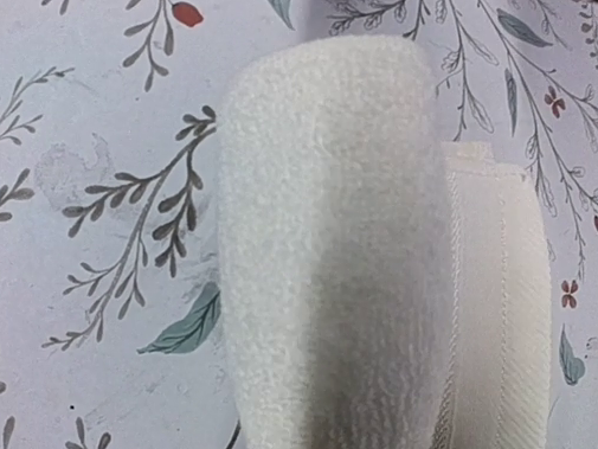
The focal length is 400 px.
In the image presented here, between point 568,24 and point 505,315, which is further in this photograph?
point 568,24

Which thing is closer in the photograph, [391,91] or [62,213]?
[391,91]

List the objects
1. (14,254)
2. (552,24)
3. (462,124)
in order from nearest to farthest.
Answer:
(14,254)
(462,124)
(552,24)

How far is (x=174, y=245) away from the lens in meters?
0.102

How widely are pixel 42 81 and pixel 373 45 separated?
9.6cm

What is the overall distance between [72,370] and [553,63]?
21.9 cm

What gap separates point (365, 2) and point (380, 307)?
116 mm

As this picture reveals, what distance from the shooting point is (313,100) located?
6.3cm

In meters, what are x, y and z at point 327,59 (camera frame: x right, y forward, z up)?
(0.004, 0.064, 0.027)

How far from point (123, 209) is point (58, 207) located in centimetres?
1.9

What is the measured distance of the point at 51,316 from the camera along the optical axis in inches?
3.60

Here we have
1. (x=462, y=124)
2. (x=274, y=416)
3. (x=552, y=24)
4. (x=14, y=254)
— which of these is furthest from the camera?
(x=552, y=24)

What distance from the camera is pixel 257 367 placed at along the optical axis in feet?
0.199

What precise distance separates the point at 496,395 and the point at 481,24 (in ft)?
0.461

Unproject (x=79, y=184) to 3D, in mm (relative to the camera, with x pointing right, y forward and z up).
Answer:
(-59, 98, 11)

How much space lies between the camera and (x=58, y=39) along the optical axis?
10.1 centimetres

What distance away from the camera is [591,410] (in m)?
0.132

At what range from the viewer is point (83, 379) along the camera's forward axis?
9.1cm

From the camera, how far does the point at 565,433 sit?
0.415 ft

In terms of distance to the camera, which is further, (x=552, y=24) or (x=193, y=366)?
(x=552, y=24)

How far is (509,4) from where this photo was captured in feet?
0.490

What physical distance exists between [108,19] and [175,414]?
116 mm

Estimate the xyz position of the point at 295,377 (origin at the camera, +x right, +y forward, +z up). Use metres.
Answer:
(-0.001, 0.058, -0.023)
